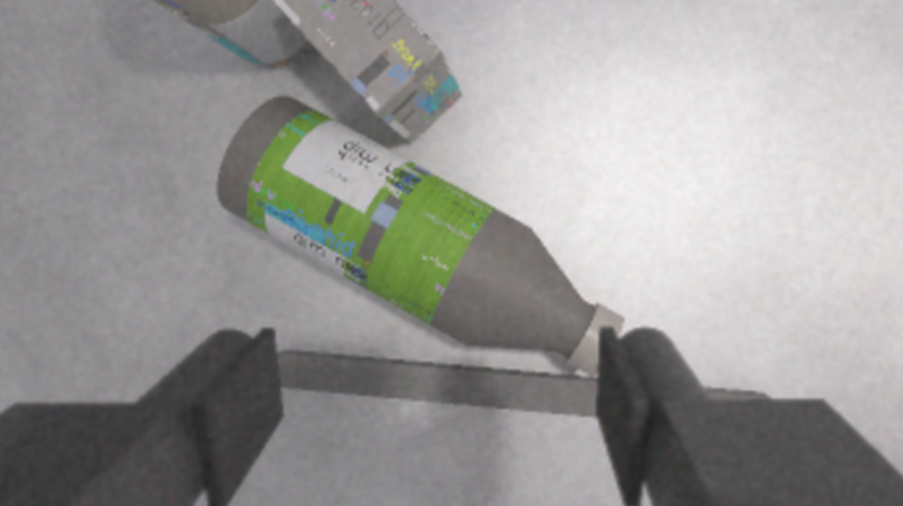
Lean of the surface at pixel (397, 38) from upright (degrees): 90
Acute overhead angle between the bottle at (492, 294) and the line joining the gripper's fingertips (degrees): 29
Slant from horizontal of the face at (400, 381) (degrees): 0
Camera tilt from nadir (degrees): 8
